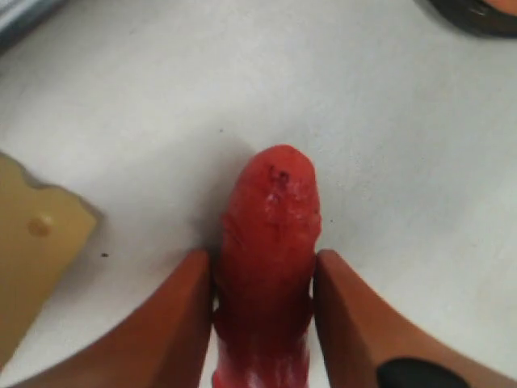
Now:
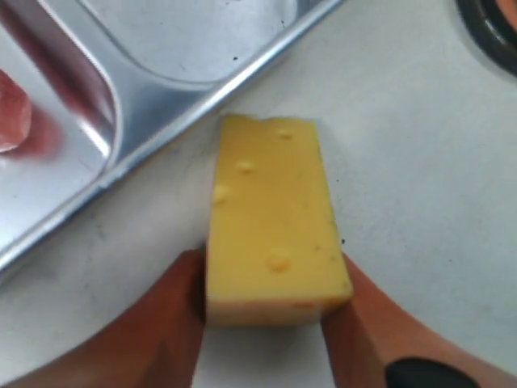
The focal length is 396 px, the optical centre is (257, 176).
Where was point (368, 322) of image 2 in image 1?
on the gripper
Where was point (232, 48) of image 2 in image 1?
out of view
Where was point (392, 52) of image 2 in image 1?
out of view
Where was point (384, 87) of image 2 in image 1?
out of view
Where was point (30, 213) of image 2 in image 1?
out of view
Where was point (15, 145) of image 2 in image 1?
out of view
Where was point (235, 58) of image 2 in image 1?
out of view
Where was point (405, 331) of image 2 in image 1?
on the gripper
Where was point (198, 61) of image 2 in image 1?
out of view
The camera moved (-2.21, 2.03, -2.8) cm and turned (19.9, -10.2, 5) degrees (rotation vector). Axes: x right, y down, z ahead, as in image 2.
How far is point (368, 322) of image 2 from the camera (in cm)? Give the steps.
Same point in image 1: it moves with the camera, so can't triangulate
Depth by eye ≈ 7.9 cm
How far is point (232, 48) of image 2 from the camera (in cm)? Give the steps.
Same point in image 1: out of view, so can't triangulate
Depth by eye ≈ 14.3 cm
